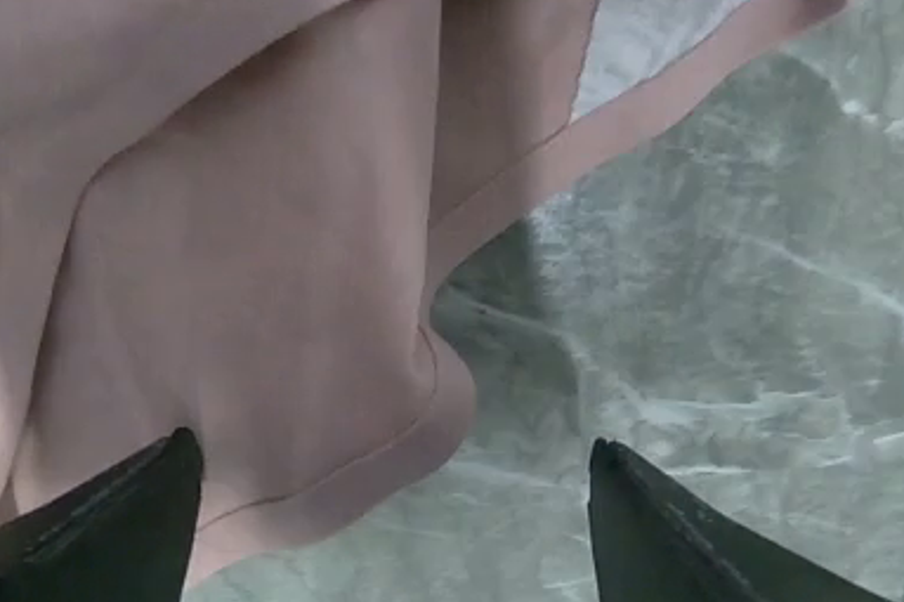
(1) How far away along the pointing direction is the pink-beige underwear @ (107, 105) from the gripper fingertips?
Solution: 1.6 centimeters more.
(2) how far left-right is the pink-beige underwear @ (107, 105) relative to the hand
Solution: Probably 3.5 centimeters left.
